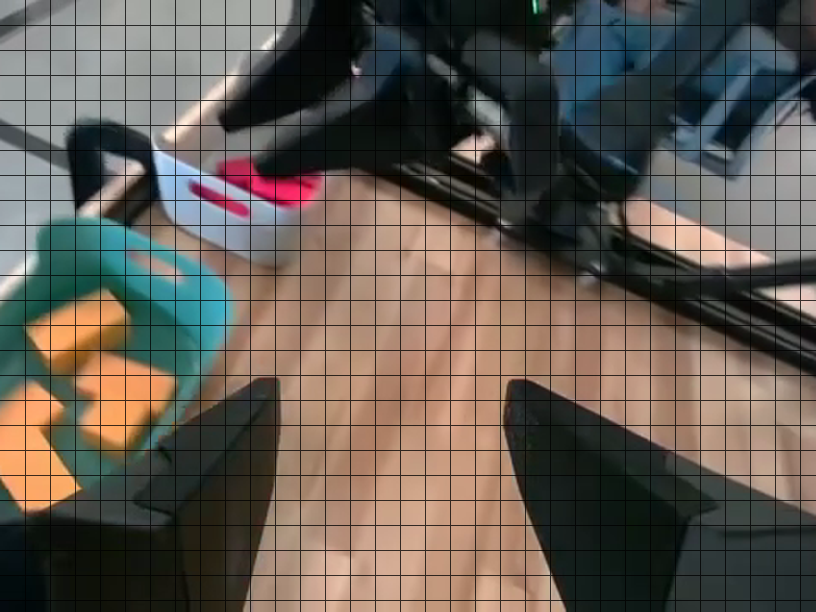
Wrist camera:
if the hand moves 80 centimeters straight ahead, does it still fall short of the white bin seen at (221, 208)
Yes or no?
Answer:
no
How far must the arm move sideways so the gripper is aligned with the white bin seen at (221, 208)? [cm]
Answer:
left: 11.8 centimeters
